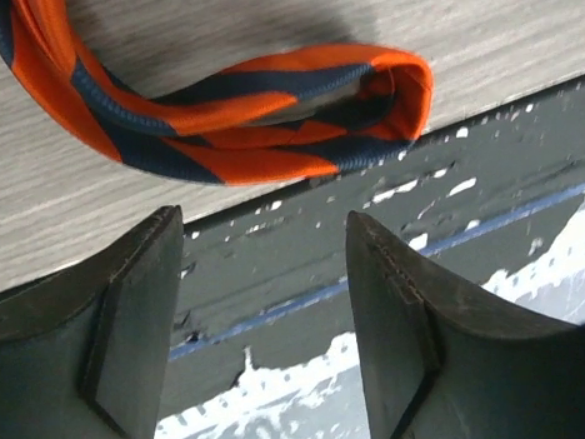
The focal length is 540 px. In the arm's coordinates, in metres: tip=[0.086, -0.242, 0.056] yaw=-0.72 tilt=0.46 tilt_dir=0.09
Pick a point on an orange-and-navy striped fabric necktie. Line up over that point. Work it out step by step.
Orange-and-navy striped fabric necktie: pixel (258, 151)
Where the gripper would land: (219, 142)
Gap right in the picture ≈ 0.006 m
Gap up in the picture ≈ 0.010 m
Picture right, in the arm's axes = (cos(yaw), sin(yaw)) = (cos(-0.72), sin(-0.72)) = (0.752, -0.659)
Picture up, in the arm's axes = (-sin(yaw), cos(yaw)) = (0.659, 0.752)
Move = gap right × picture right + gap up × picture up = 0.006 × (0.752, -0.659) + 0.010 × (0.659, 0.752) = (0.011, 0.004) m
Goal = tip + move = (0.086, -0.242) + (0.011, 0.004) = (0.097, -0.238) m
Length of the move = √(0.011² + 0.004²) = 0.012 m
Already lined up (within 0.02 m)? 0.012 < 0.02, so yes
